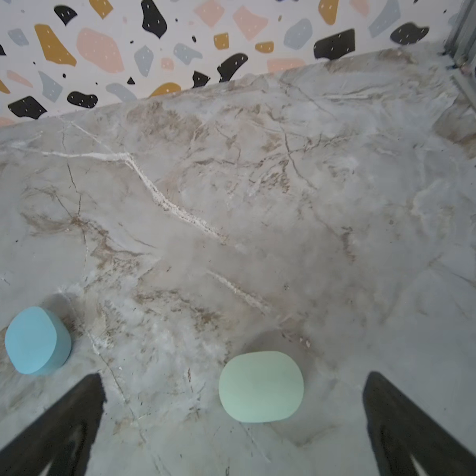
Question: how long the mint case located at 261,386 is in centimetres?
Answer: 6.0 cm

